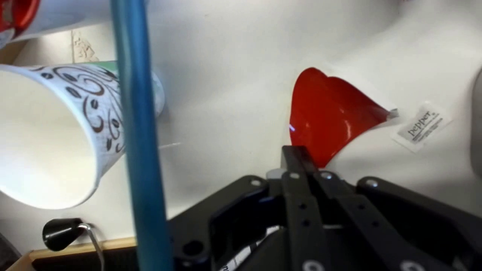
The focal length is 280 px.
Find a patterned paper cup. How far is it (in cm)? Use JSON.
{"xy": [62, 126], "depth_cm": 20.0}
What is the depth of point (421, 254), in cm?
7.3
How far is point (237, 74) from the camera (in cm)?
23.3
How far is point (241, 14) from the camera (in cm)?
21.3
